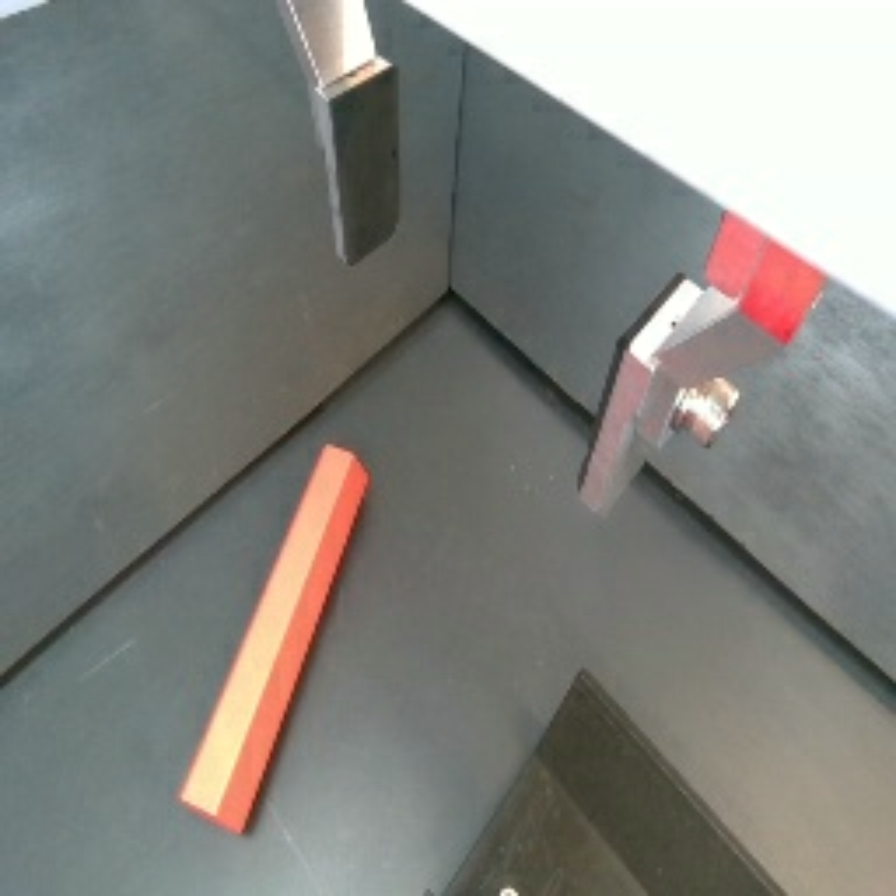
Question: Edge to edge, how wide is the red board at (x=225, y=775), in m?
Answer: 0.028 metres.

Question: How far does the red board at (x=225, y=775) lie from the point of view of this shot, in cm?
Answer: 23.4 centimetres.

